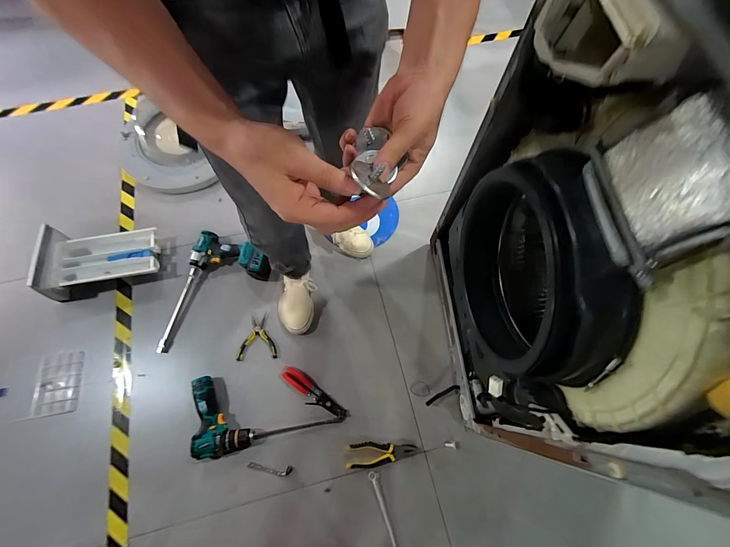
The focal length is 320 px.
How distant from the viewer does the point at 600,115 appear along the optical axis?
0.41m

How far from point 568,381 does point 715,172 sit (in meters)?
0.34

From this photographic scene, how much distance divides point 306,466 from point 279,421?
0.13 metres

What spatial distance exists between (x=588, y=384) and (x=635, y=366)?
76 millimetres

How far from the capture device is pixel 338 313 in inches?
38.53

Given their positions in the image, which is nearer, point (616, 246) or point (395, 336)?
point (616, 246)

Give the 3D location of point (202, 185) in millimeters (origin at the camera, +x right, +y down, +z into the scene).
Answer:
(-586, -317, 1149)

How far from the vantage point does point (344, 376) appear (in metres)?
0.90

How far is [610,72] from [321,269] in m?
0.84

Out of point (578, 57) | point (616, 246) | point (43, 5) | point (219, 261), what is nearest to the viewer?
point (43, 5)

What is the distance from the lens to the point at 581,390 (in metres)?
0.47

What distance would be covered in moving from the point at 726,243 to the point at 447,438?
717 mm

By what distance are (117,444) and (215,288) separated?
465 millimetres

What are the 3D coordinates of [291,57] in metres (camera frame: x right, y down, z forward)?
(-0.105, -0.310, 0.454)

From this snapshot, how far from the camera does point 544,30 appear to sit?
1.331ft

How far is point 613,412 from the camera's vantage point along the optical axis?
417 mm

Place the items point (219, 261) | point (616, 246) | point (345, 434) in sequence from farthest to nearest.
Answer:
1. point (219, 261)
2. point (345, 434)
3. point (616, 246)

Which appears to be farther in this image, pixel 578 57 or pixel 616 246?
pixel 578 57

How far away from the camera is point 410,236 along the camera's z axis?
1.06m

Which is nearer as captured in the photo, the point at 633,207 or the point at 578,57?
the point at 633,207

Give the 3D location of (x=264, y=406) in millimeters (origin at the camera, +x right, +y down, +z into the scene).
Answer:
(-264, 351, 838)

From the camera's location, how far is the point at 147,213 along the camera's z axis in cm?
111.6

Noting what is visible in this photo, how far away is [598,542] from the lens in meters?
0.69
